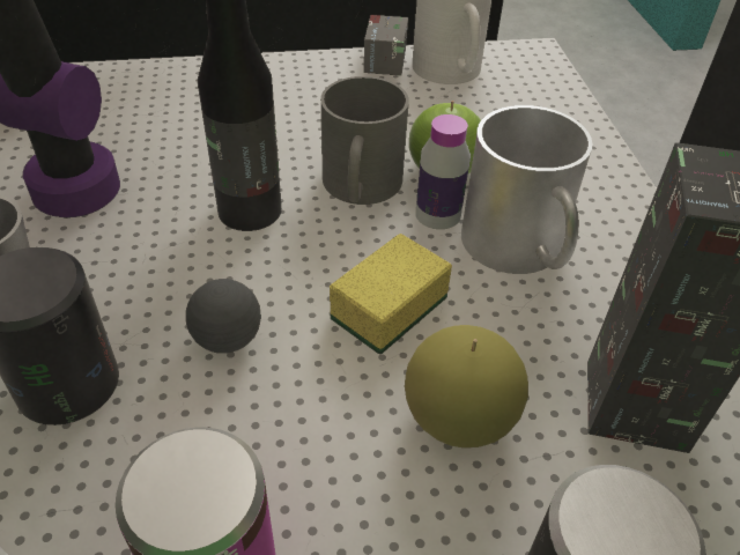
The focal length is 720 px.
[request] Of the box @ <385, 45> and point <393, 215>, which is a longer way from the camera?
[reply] The box @ <385, 45>
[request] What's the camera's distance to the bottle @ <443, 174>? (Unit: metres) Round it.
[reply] 0.62 meters
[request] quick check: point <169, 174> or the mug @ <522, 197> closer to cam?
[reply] The mug @ <522, 197>
